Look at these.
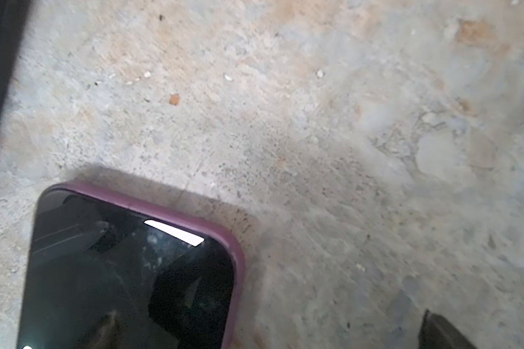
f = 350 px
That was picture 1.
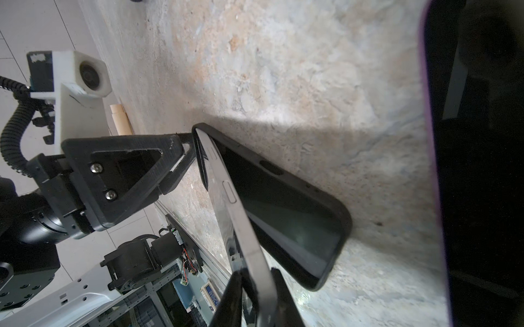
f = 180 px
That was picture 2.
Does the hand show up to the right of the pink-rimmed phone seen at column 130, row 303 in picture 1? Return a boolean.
True

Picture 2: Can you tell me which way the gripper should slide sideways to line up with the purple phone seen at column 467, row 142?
Right

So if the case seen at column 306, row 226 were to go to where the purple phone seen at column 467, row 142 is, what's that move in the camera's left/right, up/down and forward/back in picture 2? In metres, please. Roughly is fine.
Right 0.03 meters, up 0.04 meters, back 0.06 meters

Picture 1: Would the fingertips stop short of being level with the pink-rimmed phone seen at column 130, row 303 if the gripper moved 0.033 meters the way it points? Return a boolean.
False

